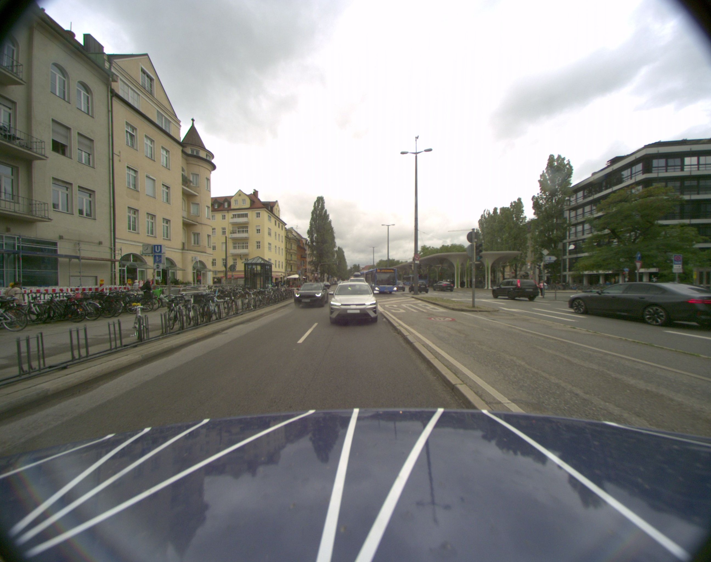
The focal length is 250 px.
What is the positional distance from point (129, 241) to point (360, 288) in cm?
2394

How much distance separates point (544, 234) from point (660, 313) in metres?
54.6

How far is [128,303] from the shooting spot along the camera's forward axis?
11739 mm

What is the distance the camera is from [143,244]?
2369 cm

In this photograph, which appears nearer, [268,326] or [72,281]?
[268,326]

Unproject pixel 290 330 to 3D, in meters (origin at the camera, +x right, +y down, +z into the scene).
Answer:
(-2.32, 1.65, 8.76)

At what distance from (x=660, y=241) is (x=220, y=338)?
3039 centimetres

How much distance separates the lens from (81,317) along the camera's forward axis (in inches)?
376

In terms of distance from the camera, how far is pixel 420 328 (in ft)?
26.1

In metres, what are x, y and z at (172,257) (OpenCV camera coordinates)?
(-20.30, -2.93, 27.55)

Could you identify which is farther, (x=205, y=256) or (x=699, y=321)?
(x=205, y=256)

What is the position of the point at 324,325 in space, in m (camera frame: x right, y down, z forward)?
(-1.25, 1.61, 9.61)

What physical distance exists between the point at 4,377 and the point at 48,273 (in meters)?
16.9

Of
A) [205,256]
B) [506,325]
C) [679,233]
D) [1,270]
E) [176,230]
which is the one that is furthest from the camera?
[205,256]

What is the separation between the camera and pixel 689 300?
299 inches

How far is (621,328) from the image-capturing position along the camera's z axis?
8.13 meters

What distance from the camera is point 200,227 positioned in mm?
32436

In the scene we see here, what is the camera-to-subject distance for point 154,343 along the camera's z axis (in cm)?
682

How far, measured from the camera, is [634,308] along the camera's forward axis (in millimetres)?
9169

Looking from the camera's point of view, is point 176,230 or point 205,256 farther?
point 205,256

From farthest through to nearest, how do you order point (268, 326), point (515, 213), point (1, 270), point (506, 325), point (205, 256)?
1. point (515, 213)
2. point (205, 256)
3. point (1, 270)
4. point (268, 326)
5. point (506, 325)

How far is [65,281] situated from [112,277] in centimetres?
326

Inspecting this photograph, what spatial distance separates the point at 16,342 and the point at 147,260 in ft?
67.7
